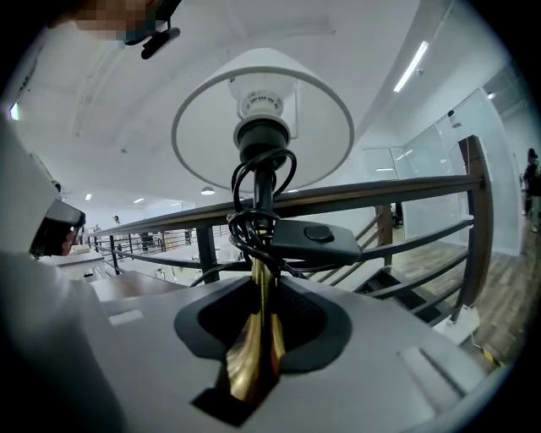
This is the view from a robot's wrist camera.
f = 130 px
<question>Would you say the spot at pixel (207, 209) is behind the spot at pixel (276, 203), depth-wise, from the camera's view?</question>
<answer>yes</answer>
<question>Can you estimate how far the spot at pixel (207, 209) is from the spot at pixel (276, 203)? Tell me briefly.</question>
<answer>Straight line: 0.263 meters.</answer>
